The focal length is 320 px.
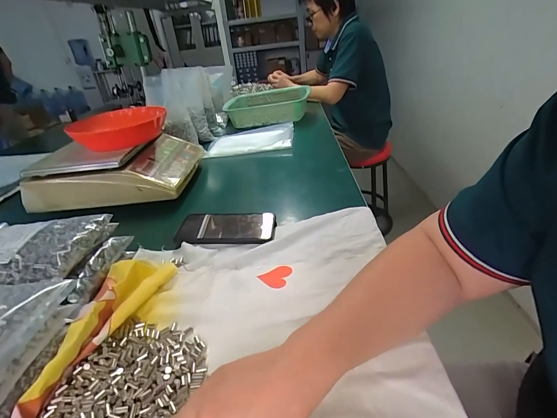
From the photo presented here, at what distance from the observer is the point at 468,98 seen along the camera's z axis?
158.0 centimetres

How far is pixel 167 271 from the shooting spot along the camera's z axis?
448mm

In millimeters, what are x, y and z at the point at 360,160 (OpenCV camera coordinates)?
(387, -226, 1491)

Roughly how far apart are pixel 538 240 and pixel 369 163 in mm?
1331

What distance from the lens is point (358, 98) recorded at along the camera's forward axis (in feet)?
4.408

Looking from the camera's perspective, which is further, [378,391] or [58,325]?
[58,325]

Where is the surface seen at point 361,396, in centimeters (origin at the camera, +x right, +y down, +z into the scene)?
(7.4, 16.6, 28.1)

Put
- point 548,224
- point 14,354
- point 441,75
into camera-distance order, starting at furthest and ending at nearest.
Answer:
point 441,75 → point 14,354 → point 548,224

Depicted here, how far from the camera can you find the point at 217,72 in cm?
114.0

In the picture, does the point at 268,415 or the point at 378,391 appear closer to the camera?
the point at 268,415

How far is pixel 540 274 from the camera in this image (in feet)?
0.772

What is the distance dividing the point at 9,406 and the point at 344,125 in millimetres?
1439

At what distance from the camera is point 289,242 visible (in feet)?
1.602

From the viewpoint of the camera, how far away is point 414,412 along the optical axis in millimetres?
265

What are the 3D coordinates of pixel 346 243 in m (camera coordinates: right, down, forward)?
(0.101, 0.052, 0.472)

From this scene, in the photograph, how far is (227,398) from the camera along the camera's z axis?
0.223 m

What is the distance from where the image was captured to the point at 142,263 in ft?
1.447

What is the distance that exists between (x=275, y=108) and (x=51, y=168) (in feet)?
2.136

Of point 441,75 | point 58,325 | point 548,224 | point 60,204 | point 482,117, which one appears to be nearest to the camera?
point 548,224

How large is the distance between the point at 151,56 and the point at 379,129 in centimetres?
111.3

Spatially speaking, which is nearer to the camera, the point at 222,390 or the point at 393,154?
the point at 222,390

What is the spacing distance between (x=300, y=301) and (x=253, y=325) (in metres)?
0.063

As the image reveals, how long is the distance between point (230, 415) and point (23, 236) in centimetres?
35.6
